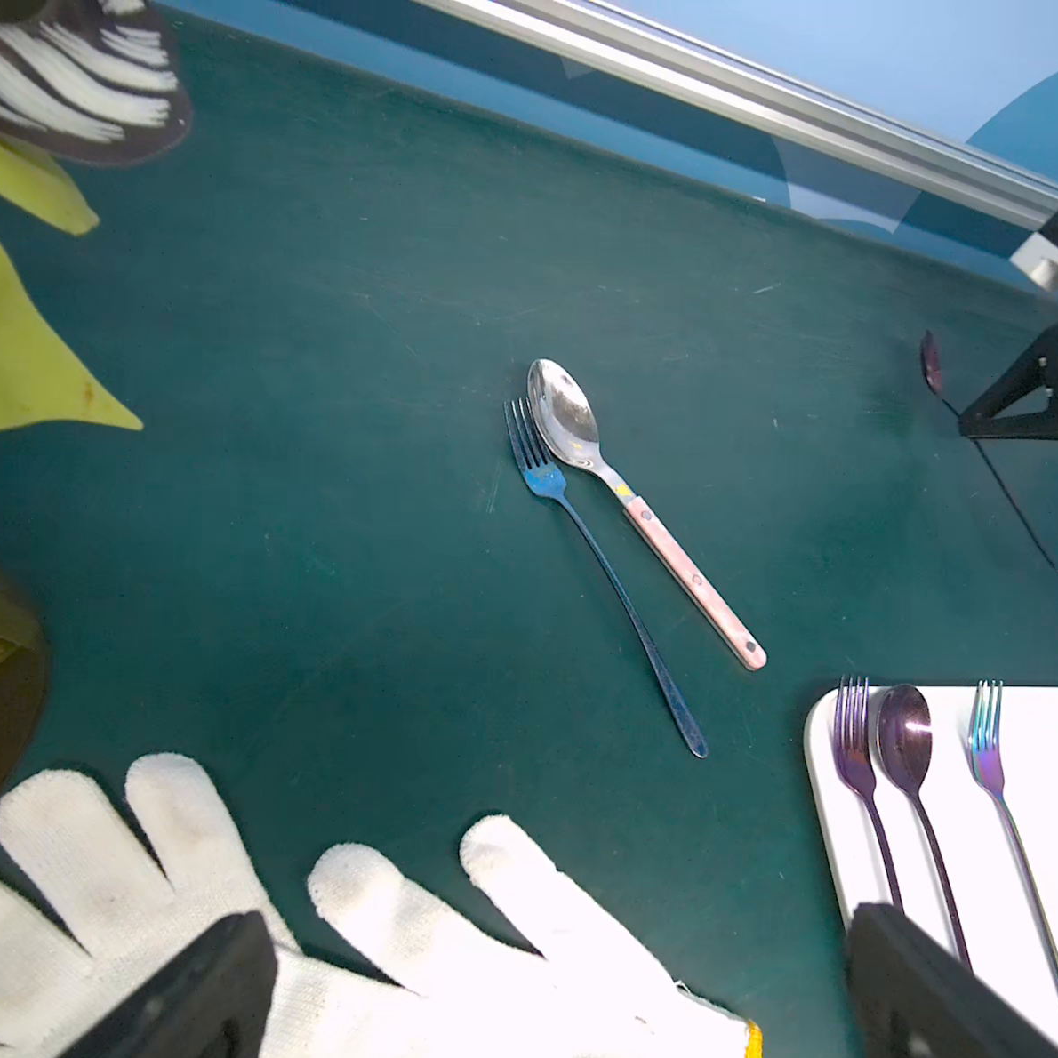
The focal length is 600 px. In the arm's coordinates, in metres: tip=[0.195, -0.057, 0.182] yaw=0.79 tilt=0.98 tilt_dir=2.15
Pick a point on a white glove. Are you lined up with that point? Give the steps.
White glove: pixel (364, 923)
Going straight down, the gripper lands at: (437, 901)
Error right in the picture ~ -0.027 m
Error up in the picture ~ -0.007 m
Picture right, in the arm's axes = (cos(yaw), sin(yaw)) = (cos(0.79), sin(0.79)) = (0.704, 0.710)
Picture up, in the arm's axes = (-sin(yaw), cos(yaw)) = (-0.710, 0.704)
Move = error right * picture right + error up * picture up = -0.027 * (0.704, 0.710) + (-0.007) * (-0.710, 0.704) = (-0.014, -0.024) m
New position = tip + move = (0.195, -0.057) + (-0.014, -0.024) = (0.181, -0.081) m
Length of the move = sqrt((-0.014)**2 + (-0.024)**2) = 0.028 m
Lined up (within 0.02 m)? 0.028 >= 0.02, so no
